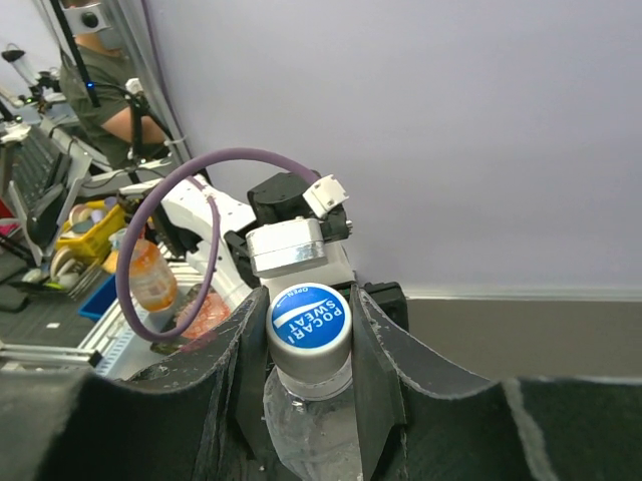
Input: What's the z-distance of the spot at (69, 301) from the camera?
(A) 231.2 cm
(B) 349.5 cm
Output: A
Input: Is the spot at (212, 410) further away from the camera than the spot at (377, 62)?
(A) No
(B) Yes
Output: A
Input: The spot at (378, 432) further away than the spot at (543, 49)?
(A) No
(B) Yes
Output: A
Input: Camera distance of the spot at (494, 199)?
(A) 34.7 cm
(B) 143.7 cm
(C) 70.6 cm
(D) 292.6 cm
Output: C
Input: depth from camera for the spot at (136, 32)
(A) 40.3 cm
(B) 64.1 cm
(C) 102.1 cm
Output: B
